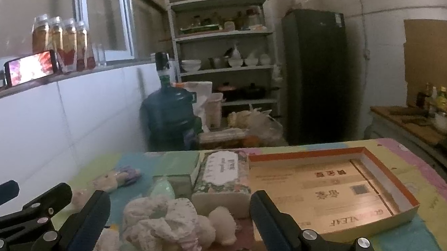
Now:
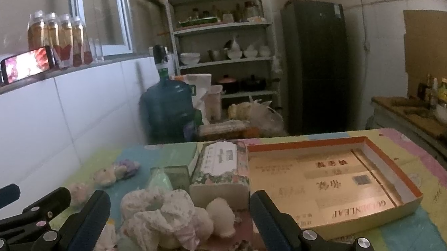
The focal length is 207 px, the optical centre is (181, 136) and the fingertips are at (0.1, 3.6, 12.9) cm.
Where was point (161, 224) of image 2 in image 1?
[165, 231]
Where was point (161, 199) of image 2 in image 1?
[165, 207]
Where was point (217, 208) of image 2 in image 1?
[219, 216]
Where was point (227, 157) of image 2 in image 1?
[229, 167]
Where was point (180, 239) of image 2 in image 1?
[183, 246]
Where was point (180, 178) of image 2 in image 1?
[182, 187]
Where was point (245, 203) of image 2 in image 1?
[246, 211]
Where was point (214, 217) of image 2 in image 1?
[216, 225]
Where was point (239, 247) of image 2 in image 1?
out of view
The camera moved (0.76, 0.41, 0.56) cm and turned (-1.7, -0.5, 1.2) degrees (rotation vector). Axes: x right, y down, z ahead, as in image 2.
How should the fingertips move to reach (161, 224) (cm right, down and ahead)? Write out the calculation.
In image 1: (165, 231)
Lens distortion: small
Corrected for the turn = (165, 231) rotated by (1.7, 0.5, -1.2) degrees = (169, 224)
Parallax in x = 169 − 161 = 8 px, too small to triangulate
Depth by eye ≈ 19.2 cm
Right of the camera ≈ -2.1 cm
Down from the camera ≈ 8.7 cm
Offset = (right, down, depth) − fingertips = (-2.1, 8.7, 19.2) − (0.1, 3.6, 12.9) = (-2.2, 5.1, 6.3) cm
Between the fingers? no
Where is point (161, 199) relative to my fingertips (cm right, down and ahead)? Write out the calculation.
In image 1: (165, 207)
Lens distortion: small
Corrected for the turn = (165, 207) rotated by (1.7, 0.5, -1.2) degrees = (168, 200)
Parallax in x = 168 − 161 = 7 px, too small to triangulate
Depth by eye ≈ 24.2 cm
Right of the camera ≈ -2.5 cm
Down from the camera ≈ 7.5 cm
Offset = (right, down, depth) − fingertips = (-2.5, 7.5, 24.2) − (0.1, 3.6, 12.9) = (-2.6, 3.9, 11.3) cm
Between the fingers? no
